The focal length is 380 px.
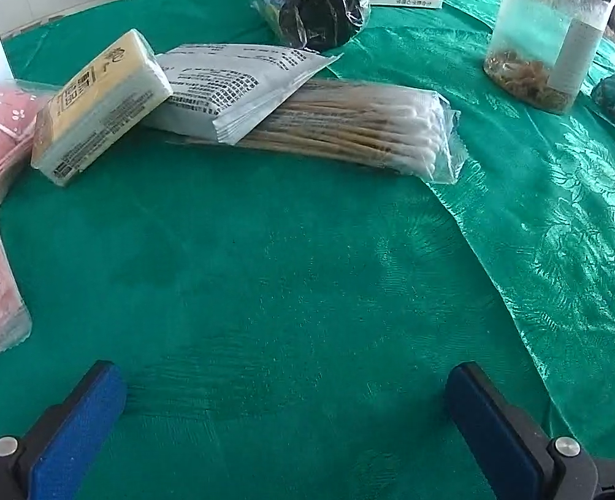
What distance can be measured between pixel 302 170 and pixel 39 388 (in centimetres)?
14.1

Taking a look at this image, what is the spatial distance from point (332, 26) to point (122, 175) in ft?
0.575

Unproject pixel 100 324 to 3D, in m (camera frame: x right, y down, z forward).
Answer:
(-0.073, 0.026, 0.117)

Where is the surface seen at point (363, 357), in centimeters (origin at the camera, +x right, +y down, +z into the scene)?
(1.8, 3.4, 11.8)

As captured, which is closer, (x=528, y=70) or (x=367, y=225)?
(x=367, y=225)

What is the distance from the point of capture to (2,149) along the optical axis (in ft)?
0.476

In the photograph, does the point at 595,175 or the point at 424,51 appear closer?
the point at 595,175

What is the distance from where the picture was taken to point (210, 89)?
0.155 meters

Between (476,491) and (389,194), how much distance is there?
4.82 inches

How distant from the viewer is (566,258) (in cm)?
14.7

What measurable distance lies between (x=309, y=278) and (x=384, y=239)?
0.115 ft

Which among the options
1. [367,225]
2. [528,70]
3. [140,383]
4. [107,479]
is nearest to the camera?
[107,479]

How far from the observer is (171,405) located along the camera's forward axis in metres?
0.104

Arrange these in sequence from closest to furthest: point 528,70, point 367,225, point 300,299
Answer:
point 300,299 < point 367,225 < point 528,70

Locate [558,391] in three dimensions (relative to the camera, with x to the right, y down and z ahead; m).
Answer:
(0.093, 0.051, 0.109)

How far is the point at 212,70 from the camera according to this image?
170mm

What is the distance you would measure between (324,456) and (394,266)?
0.239 ft

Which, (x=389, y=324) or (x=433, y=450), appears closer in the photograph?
(x=433, y=450)

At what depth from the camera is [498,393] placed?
0.285ft

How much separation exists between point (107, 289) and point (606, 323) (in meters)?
0.208

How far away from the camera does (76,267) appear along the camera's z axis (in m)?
0.131

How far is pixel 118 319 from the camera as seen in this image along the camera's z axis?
0.392 ft

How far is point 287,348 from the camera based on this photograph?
0.118m
